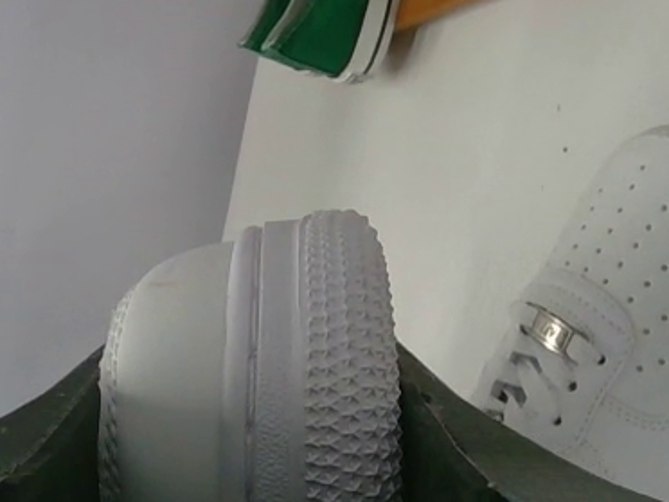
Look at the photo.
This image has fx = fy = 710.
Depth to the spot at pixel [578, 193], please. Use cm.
35.2 centimeters
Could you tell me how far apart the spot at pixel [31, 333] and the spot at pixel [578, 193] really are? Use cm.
72.4 centimeters
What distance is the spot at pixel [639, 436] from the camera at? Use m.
0.239 meters
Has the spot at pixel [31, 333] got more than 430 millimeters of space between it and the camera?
Yes
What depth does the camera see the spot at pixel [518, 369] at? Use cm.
25.9 centimeters
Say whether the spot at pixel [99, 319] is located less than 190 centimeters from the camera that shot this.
Yes
